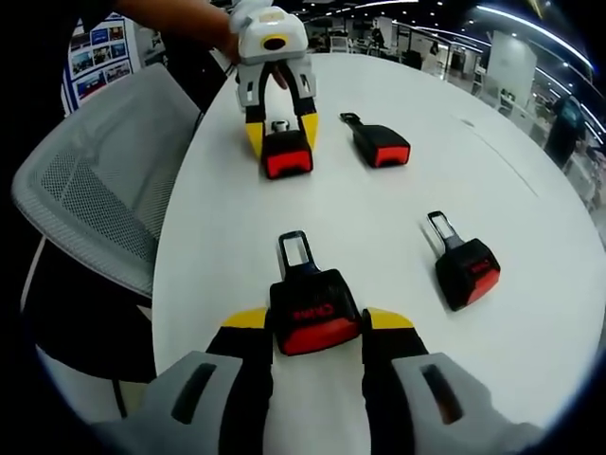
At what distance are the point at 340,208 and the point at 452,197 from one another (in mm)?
149

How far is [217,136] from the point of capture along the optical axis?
30.5cm

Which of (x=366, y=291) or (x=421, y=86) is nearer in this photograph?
(x=366, y=291)

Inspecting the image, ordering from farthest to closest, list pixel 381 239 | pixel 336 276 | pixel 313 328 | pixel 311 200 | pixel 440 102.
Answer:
pixel 440 102
pixel 311 200
pixel 381 239
pixel 336 276
pixel 313 328

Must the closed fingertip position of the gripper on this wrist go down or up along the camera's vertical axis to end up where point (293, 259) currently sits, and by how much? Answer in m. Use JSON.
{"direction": "up", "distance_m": 0.034}

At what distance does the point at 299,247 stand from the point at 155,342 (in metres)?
0.157

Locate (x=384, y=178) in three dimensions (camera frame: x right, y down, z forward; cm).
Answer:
(8.9, -5.5, 21.9)

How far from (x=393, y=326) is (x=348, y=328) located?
0.029 meters

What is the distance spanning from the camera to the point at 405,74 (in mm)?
624

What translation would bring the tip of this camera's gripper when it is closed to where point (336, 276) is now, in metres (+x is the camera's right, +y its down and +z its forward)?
(0.014, -0.029, 0.000)

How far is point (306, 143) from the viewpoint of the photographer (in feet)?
0.682

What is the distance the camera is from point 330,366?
0.362 feet

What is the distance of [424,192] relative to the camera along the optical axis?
8.08 inches

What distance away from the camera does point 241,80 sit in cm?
18.1

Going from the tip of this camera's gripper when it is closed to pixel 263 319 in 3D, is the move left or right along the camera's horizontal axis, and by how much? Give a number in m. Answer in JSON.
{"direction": "left", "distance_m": 0.027}

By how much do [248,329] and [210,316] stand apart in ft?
0.232

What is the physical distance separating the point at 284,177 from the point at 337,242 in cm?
10.1

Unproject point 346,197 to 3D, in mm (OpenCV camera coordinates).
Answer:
(38, -28, 201)

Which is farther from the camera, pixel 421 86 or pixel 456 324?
pixel 421 86

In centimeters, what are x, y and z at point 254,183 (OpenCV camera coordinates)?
(-6.2, -4.8, 21.9)

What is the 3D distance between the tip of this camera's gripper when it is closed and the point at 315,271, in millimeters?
32

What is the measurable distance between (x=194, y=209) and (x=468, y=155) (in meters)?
0.446

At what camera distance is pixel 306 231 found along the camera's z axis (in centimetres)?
17.7

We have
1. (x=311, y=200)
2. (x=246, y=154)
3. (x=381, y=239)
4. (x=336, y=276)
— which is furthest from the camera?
(x=246, y=154)

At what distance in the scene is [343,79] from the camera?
511 millimetres

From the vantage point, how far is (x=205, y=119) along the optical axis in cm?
37.5

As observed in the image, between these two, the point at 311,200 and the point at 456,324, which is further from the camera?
the point at 311,200
